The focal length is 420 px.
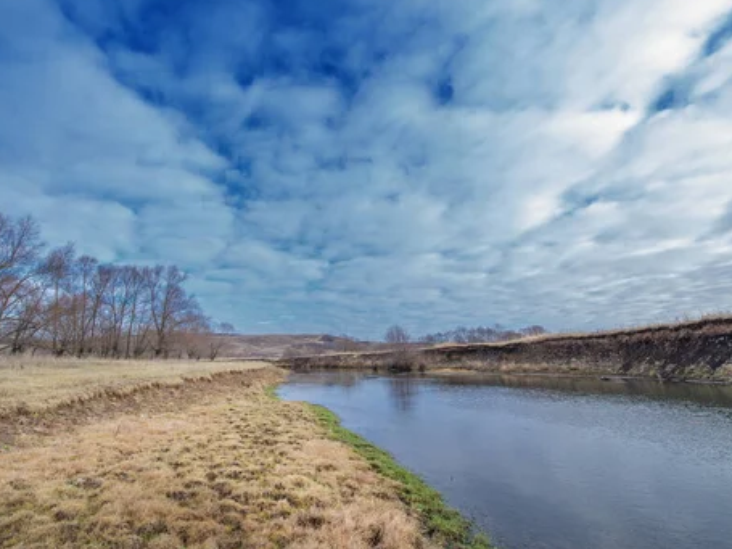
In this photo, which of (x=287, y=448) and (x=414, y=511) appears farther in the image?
(x=287, y=448)

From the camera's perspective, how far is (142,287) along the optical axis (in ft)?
220

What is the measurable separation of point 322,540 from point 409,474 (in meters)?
5.75

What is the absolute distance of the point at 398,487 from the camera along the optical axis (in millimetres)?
10546

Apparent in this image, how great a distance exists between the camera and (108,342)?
59.1 meters

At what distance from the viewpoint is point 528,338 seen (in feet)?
194

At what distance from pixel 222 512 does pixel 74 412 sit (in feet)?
35.0

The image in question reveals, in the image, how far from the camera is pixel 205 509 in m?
7.37

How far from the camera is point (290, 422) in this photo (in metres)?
18.0

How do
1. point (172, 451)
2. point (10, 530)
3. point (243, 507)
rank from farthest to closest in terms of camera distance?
point (172, 451) > point (243, 507) > point (10, 530)

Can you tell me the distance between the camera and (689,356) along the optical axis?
122 ft

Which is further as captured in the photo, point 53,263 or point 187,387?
point 53,263

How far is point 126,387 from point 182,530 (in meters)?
15.2

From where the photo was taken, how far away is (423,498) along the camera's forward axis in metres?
9.97

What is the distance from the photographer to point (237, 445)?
12606 mm

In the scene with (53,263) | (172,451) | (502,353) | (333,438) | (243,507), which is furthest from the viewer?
(502,353)

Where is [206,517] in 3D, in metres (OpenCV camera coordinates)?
(-2.81, 4.25, 7.11)

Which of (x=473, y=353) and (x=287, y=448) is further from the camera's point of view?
(x=473, y=353)

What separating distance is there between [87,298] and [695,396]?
64874 mm

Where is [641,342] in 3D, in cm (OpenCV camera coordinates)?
(2576, 646, 4315)

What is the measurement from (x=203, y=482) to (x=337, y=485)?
9.88 feet

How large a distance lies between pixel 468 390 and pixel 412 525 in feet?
98.1

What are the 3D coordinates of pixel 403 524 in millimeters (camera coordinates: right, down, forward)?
(616, 4492, 7711)
